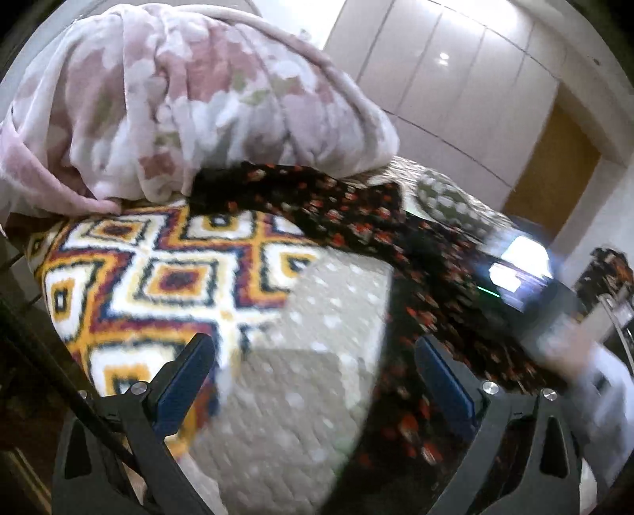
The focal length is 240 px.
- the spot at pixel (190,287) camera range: 0.22 meters.
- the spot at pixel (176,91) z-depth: 0.21 meters.
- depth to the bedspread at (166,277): 0.21 meters.
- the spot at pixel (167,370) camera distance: 0.07 meters.
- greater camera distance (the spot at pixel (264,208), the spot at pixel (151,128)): The spot at pixel (264,208).
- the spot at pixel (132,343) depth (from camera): 0.15 meters.
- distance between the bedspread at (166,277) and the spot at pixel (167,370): 0.17 meters.
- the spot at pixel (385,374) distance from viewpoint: 0.21 meters.
